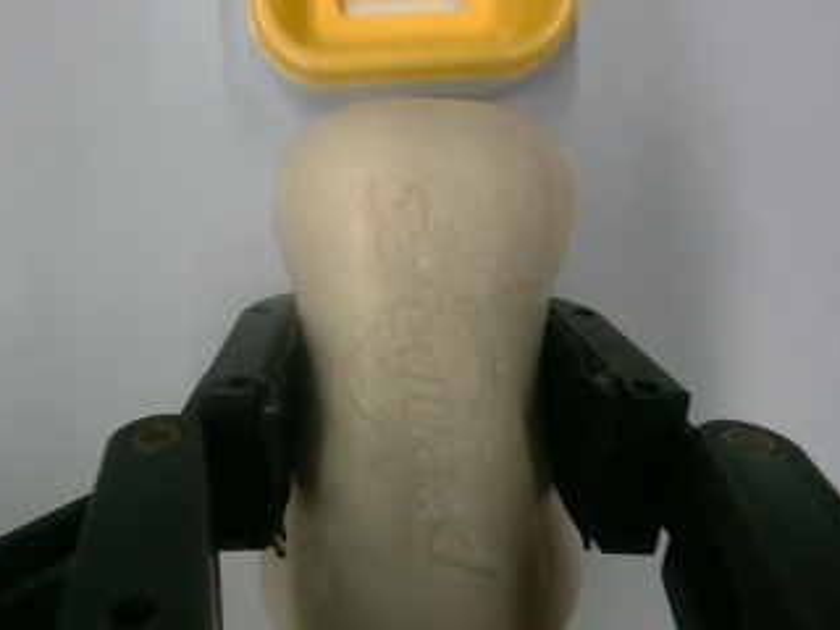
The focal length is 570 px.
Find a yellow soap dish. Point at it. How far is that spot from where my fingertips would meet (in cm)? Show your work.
Where the fingertips would meet: at (403, 347), depth ≈ 11.2 cm
Yellow soap dish: at (413, 40), depth ≈ 16.5 cm
Forward = object depth - fingertip depth = 16.5 - 11.2 = 5.3 cm
Right of the fingertips ≈ 0.7 cm
Down from the fingertips ≈ -8.6 cm
Straight-line distance = sqrt(forward^2 + right^2 + down^2) = sqrt(5.3^2 + 0.7^2 + (-8.6)^2) = 10.1 cm
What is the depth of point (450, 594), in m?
0.07
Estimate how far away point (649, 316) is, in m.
0.21
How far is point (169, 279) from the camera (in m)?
0.20
